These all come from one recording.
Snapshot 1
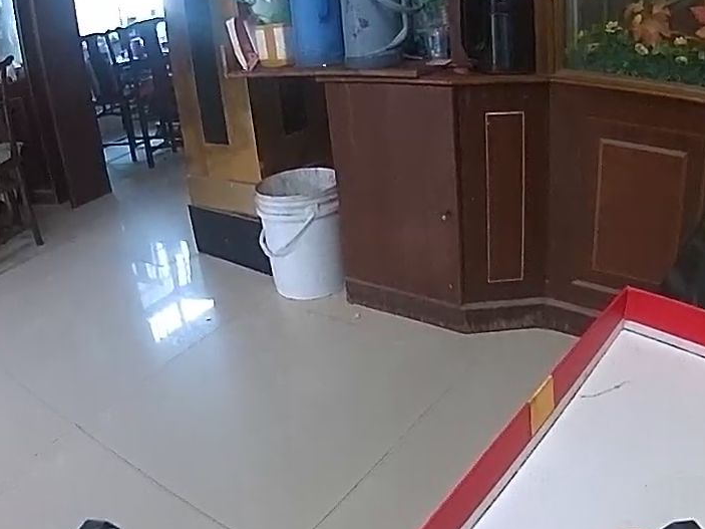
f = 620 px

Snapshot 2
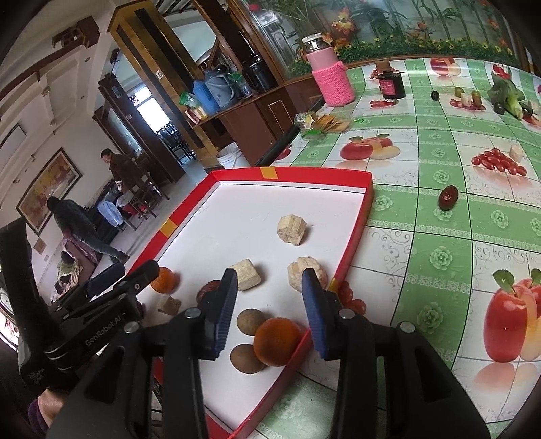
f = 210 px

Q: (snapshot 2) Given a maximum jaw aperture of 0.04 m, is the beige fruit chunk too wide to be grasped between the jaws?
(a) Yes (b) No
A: (b) No
